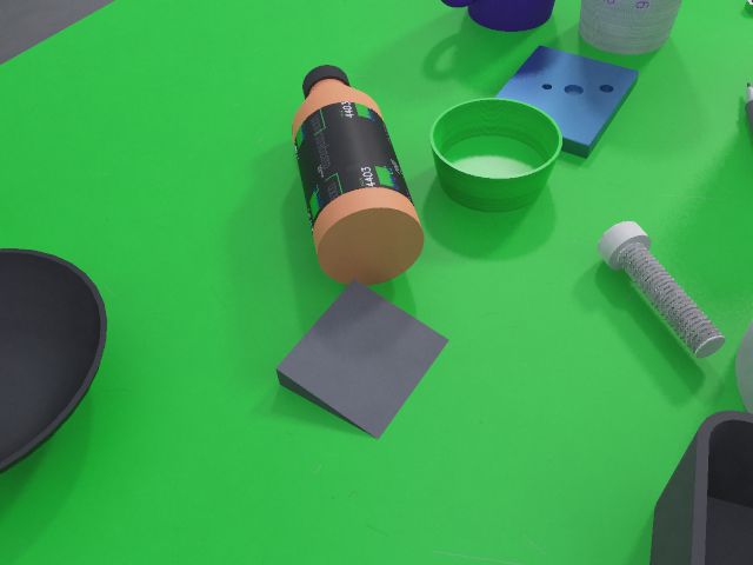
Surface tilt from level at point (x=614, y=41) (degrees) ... 85°
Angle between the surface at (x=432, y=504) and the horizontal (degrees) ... 0°
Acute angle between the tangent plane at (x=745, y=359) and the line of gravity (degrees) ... 0°
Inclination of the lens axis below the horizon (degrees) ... 48°
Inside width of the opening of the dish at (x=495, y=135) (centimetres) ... 7cm
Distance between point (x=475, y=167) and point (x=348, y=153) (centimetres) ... 10cm
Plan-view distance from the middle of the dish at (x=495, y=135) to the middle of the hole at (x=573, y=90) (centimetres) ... 10cm
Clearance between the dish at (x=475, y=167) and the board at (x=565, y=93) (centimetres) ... 1cm
